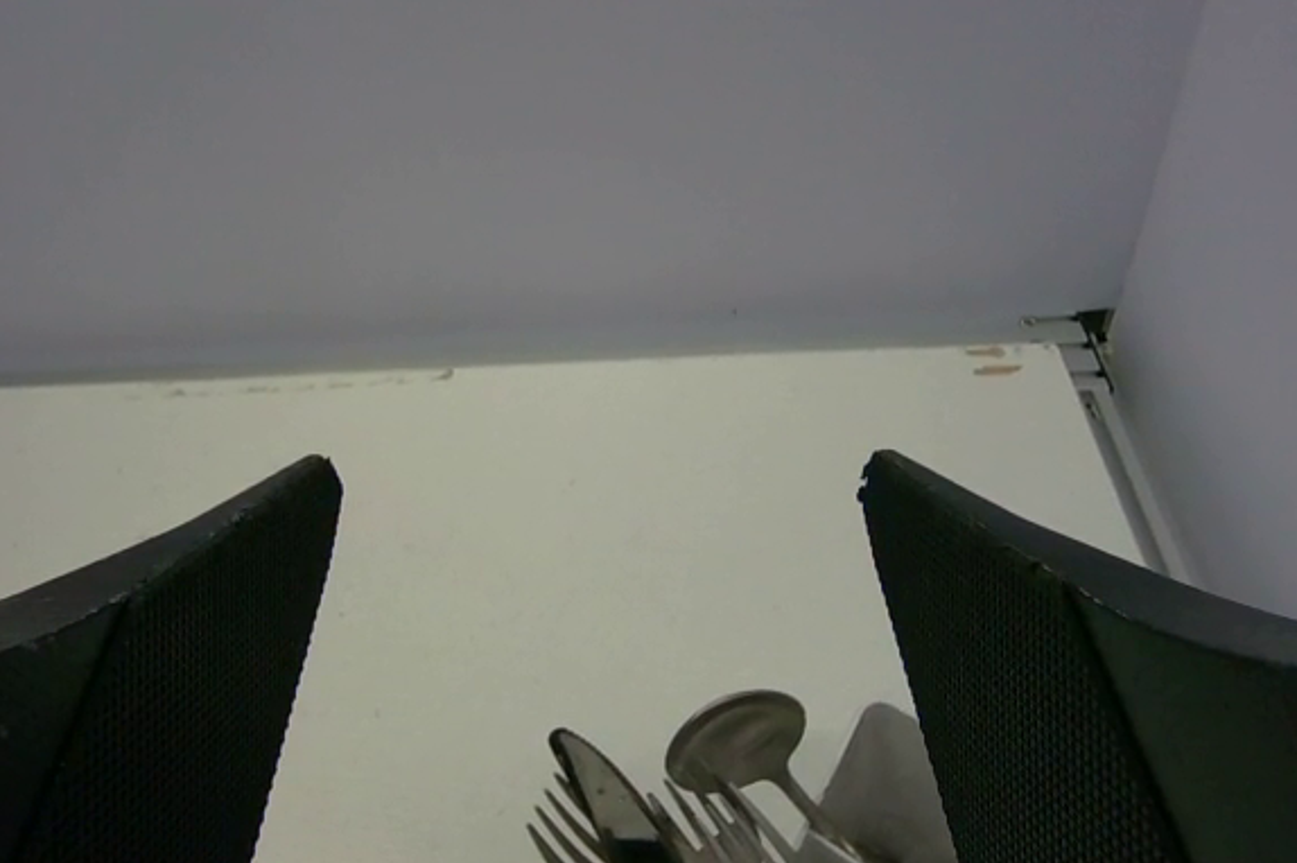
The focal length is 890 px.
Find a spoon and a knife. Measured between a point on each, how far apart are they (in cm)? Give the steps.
Spoon: pixel (740, 733), depth ≈ 28.5 cm
Knife: pixel (606, 785), depth ≈ 27.6 cm
Difference across the image ≈ 4.5 cm
Depth difference = 28.5 - 27.6 = 0.9 cm
Straight-line distance = √(difference across the image² + depth difference²) = √(4.5² + 0.9²) = 4.6 cm
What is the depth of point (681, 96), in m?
0.565
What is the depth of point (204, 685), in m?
0.099
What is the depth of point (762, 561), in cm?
51.9
